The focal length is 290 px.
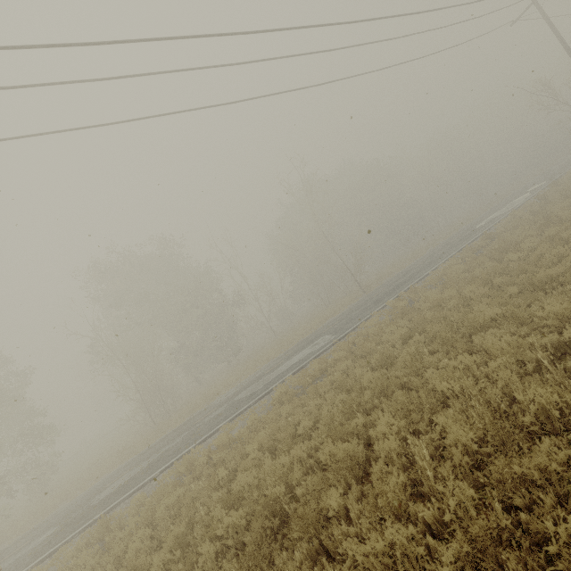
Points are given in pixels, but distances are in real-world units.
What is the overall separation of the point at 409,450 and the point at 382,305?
1318cm

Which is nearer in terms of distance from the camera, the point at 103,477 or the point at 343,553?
the point at 343,553

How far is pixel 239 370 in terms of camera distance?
24406 mm

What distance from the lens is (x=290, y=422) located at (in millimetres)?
9211

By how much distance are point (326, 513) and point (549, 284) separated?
27.5 feet

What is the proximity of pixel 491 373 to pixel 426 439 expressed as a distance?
78.6 inches

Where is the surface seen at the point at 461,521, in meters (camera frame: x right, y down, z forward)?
(2.39, 3.19, 3.87)

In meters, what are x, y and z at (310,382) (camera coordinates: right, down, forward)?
(1.04, 4.12, 12.14)

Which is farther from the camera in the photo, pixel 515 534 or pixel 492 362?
pixel 492 362

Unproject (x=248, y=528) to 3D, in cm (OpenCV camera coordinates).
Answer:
(-78, 513, 603)

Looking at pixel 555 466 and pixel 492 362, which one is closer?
pixel 555 466

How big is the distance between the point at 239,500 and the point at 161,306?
1002 inches

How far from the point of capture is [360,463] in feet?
18.1

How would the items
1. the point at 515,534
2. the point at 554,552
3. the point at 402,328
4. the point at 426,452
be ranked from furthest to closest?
1. the point at 402,328
2. the point at 426,452
3. the point at 515,534
4. the point at 554,552

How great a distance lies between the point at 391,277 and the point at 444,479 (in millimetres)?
23599

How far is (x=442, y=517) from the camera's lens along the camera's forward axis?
392 cm

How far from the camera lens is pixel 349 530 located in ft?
14.6

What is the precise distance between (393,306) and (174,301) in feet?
88.2

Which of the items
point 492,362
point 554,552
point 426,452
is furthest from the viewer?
point 492,362

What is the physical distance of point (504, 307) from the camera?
7801mm
